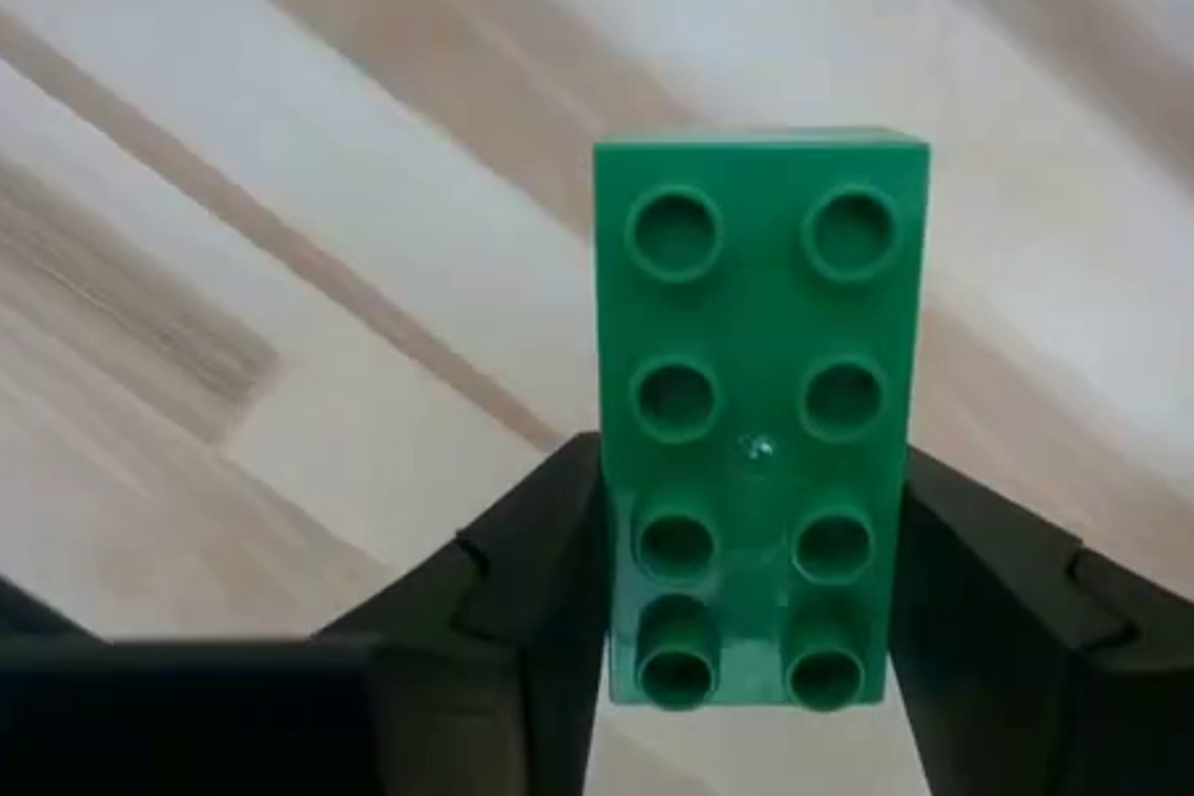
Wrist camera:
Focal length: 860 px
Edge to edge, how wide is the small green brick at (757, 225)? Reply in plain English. The small green brick at (757, 225) has a width of 3.1 cm.
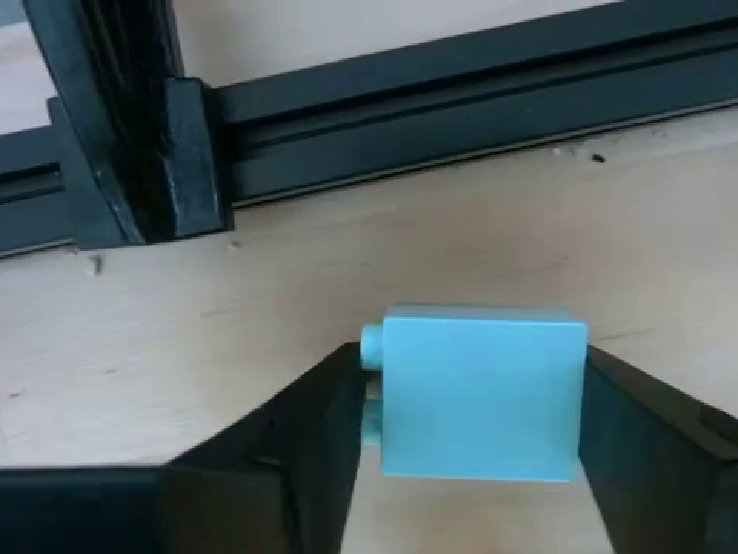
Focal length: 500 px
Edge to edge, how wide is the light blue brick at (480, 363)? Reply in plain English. The light blue brick at (480, 363) has a width of 3.7 cm.
